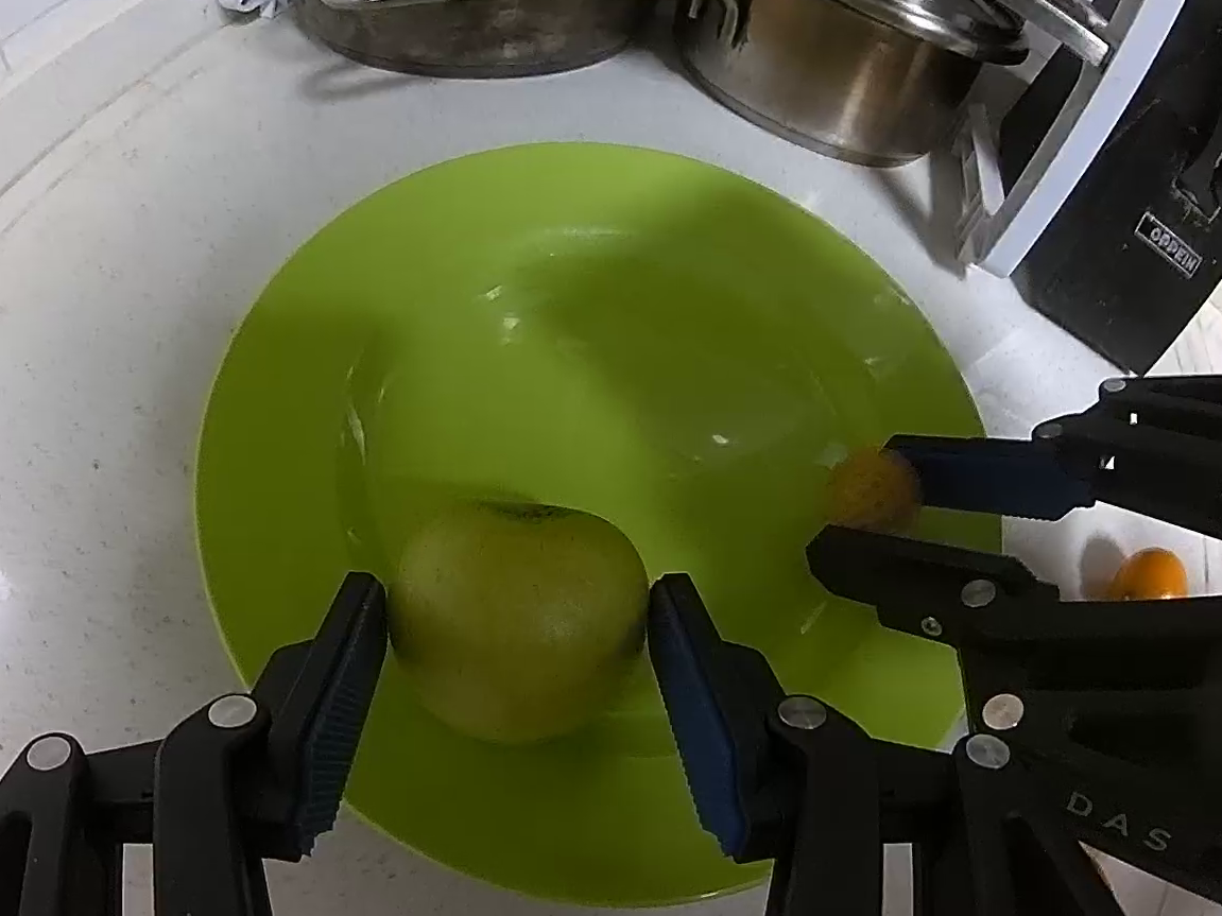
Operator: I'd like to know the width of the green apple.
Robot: 4.3 centimeters.
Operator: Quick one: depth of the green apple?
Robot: 10.1 centimeters.
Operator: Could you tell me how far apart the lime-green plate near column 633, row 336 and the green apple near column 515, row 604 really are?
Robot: 11.1 centimeters.
